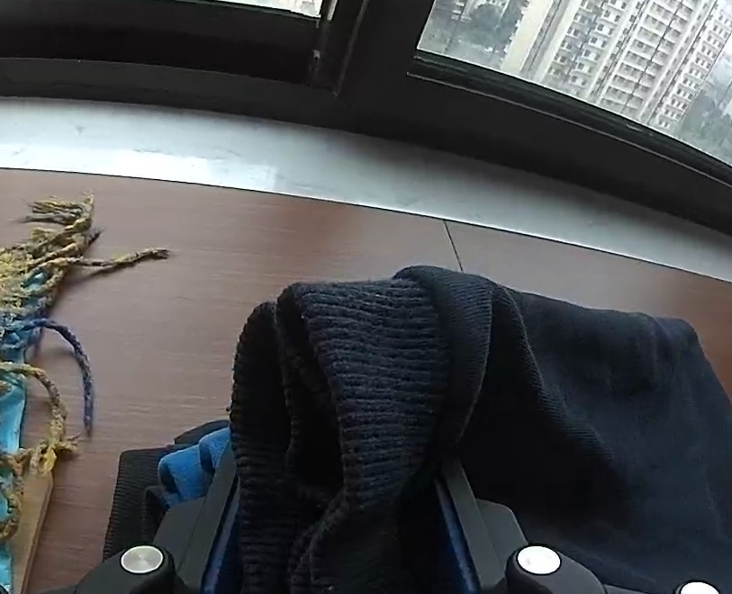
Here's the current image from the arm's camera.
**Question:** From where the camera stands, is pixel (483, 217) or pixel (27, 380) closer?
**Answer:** Pixel (27, 380)

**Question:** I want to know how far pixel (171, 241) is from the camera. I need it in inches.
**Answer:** 14.7 inches

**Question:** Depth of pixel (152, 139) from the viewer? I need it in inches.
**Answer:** 17.7 inches

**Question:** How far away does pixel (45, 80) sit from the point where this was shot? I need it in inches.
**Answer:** 17.4 inches

